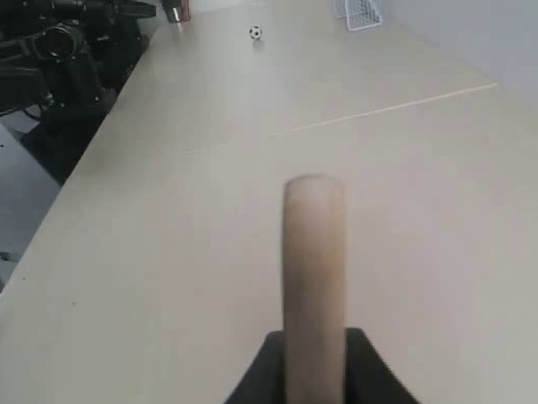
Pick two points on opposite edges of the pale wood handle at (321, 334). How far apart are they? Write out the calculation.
Physical size ~ 1.0 cm
Opposite edges: (284, 334), (344, 334)
Size in the image = 344 - 284 = 60 px
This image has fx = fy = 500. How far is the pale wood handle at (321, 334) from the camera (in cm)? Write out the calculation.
Distance = focal length * physical size / size in the image = 500 * 1.0 / 60 = 8.3 cm
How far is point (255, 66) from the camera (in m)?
1.15
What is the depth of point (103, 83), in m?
1.25
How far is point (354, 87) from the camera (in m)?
0.91
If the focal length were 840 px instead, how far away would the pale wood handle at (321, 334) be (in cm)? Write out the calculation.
Distance = focal length * physical size / size in the image = 840 * 1.0 / 60 = 14.0 cm
